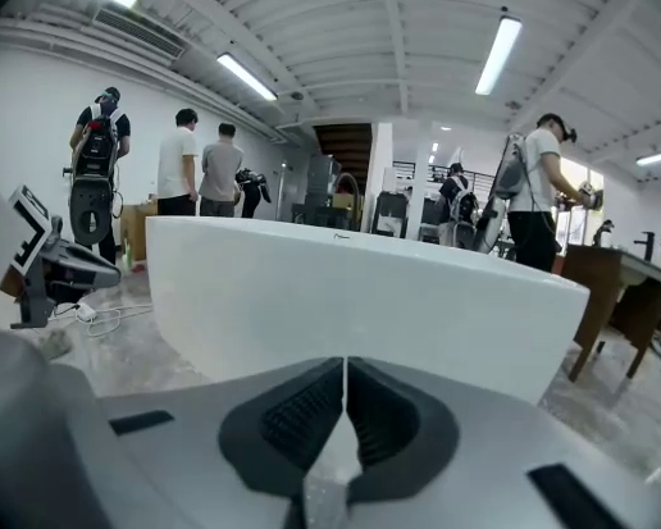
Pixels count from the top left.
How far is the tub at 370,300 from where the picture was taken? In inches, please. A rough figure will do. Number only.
12
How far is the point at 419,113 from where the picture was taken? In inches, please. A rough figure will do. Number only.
95
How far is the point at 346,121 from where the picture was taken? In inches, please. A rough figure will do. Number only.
117
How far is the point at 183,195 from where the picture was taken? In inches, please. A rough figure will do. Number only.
58
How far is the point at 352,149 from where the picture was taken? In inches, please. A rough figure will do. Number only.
148
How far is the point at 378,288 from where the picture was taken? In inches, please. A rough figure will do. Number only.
12
